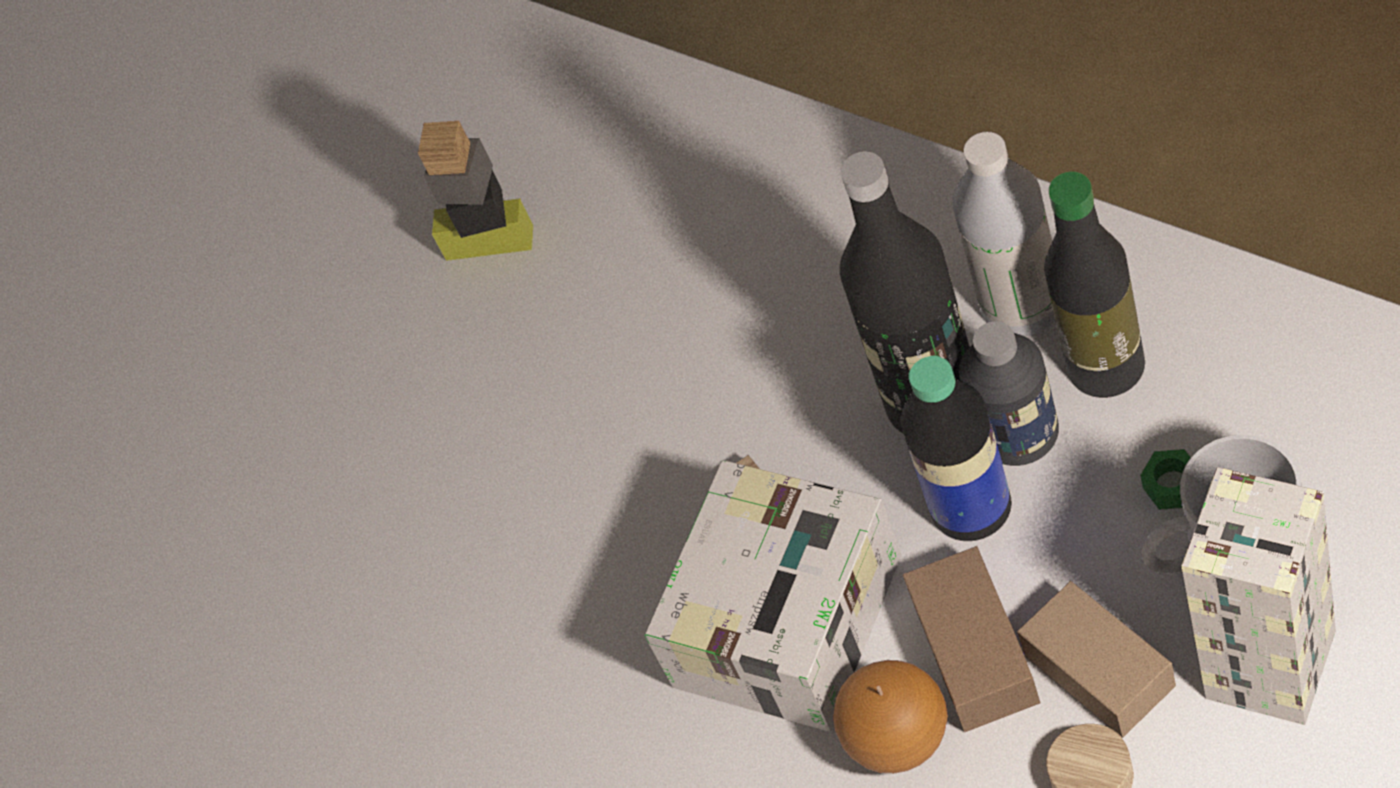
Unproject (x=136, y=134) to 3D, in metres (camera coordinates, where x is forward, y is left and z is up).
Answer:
(2.463, 0.505, 0.233)

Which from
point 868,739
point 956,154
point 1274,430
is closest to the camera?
point 868,739

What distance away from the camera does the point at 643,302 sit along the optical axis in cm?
223.5

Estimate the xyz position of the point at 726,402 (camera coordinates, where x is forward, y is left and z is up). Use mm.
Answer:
(2165, -21, -7)

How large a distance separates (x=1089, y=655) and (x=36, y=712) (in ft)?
2.726

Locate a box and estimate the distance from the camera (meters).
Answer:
(775,594), 1.962 meters

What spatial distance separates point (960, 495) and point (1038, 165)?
51.77 inches

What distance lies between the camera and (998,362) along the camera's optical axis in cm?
198.2

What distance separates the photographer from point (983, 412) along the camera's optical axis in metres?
1.947

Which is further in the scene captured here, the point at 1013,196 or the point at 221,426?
the point at 221,426

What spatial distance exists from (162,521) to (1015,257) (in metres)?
0.726

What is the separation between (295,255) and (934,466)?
664mm

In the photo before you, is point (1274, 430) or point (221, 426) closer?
point (1274, 430)

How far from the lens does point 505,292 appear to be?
2.273 m

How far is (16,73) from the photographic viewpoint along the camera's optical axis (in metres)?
2.539

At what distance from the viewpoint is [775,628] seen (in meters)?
1.948

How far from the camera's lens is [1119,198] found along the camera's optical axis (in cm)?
319.1

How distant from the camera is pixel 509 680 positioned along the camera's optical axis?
6.818 ft
